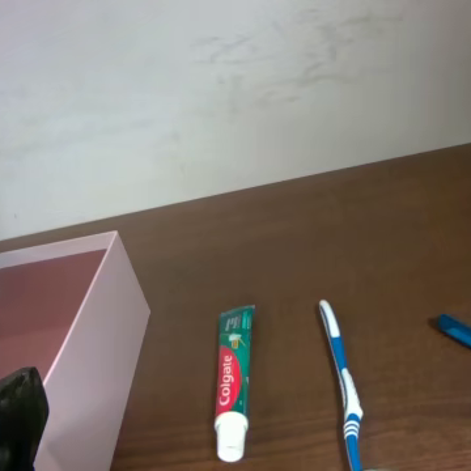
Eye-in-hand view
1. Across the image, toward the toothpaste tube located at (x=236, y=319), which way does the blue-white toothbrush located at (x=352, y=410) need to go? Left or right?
left
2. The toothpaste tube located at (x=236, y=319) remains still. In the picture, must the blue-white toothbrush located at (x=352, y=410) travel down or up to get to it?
up
